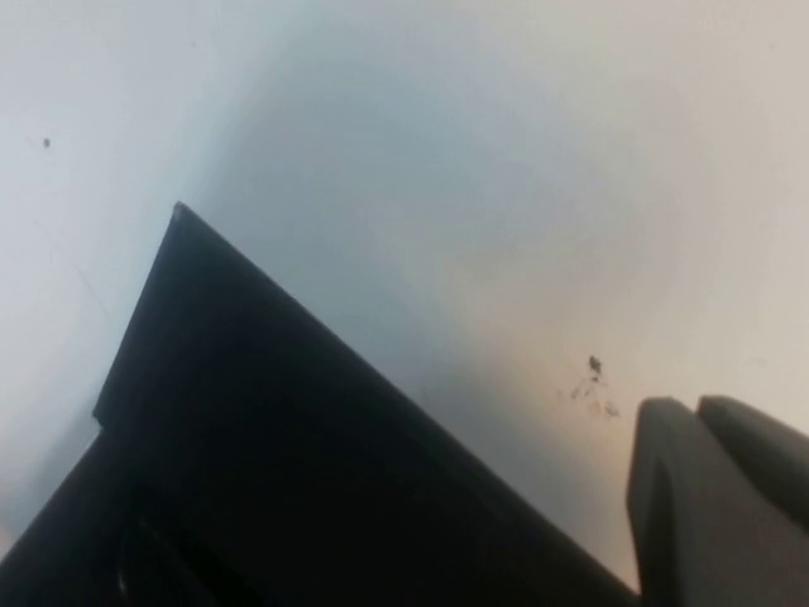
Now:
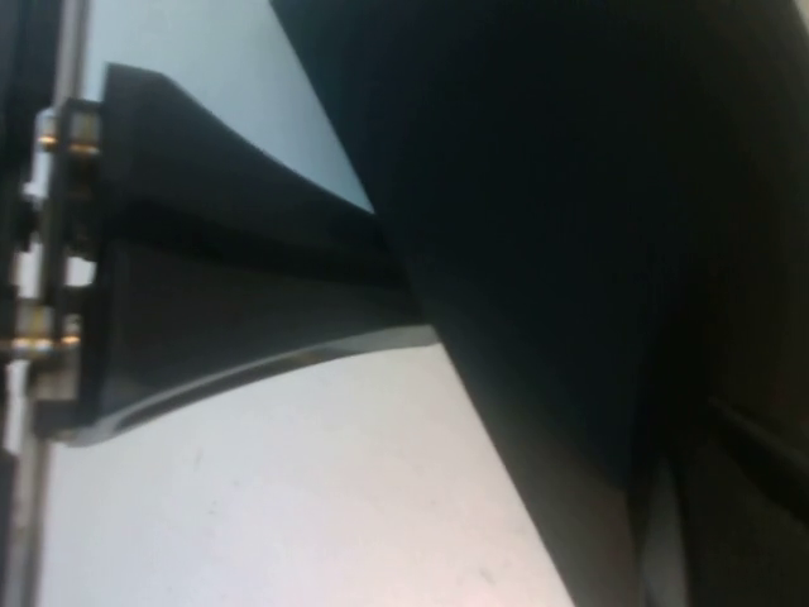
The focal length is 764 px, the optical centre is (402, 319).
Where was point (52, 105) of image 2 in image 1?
moved
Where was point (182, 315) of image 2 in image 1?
out of view
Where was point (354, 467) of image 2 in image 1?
out of view
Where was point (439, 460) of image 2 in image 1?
out of view
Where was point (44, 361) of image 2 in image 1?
out of view
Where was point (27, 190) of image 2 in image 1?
out of view
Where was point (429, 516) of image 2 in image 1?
out of view
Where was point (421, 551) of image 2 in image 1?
out of view
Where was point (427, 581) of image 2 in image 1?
out of view
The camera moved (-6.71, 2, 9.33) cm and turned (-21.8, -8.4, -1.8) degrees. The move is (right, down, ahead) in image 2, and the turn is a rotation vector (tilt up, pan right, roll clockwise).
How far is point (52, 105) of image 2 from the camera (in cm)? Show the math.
Match in image 1: it moved, so can't triangulate
Depth by eye ~ 13.7 cm
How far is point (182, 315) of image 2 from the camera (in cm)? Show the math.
Match in image 1: out of view, so can't triangulate
Depth by eye ~ 12.9 cm
